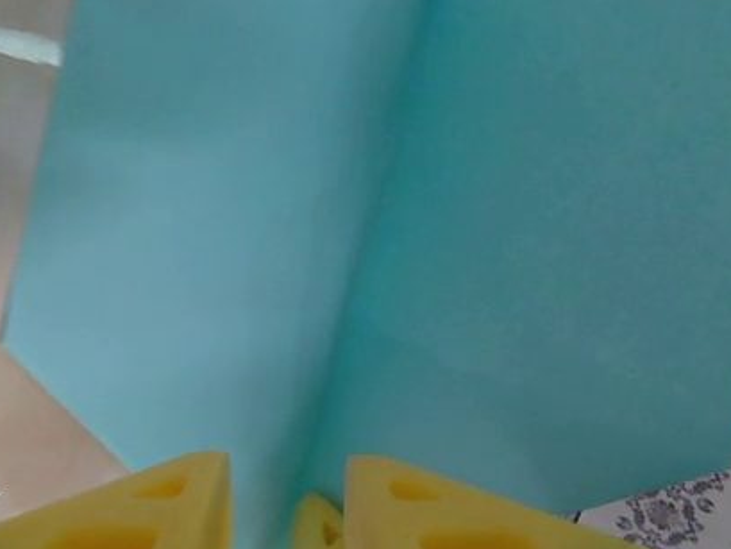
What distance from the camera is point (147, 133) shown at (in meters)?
0.12

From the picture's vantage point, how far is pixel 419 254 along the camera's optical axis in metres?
0.17

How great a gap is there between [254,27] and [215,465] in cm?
8.3

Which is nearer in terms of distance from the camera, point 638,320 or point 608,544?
point 608,544

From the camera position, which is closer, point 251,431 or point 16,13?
point 16,13

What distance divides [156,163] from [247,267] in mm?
39

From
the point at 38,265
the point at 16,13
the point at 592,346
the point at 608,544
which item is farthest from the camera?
the point at 592,346

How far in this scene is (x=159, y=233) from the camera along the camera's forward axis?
0.13 meters

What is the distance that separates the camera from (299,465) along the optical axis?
0.18m

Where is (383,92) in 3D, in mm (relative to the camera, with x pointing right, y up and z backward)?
(4, 44, -170)

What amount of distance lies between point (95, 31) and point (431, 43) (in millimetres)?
90

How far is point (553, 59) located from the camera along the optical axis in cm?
14.5

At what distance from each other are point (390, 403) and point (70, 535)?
10.7 centimetres

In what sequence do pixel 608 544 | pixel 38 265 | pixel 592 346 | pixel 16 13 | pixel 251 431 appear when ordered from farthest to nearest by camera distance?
pixel 251 431 → pixel 592 346 → pixel 38 265 → pixel 16 13 → pixel 608 544

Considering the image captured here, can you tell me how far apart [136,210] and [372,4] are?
0.238ft

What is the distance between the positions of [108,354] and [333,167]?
0.07m

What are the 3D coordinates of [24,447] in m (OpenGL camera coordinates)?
(-0.063, -0.032, -0.126)

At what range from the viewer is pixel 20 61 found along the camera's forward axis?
0.10m

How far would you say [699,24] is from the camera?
0.13 m

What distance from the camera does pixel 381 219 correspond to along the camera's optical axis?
6.98 inches

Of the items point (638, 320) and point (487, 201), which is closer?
point (638, 320)

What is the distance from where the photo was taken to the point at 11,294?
110 mm

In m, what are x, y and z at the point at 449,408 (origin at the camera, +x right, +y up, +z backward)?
(0.018, -0.029, -0.158)
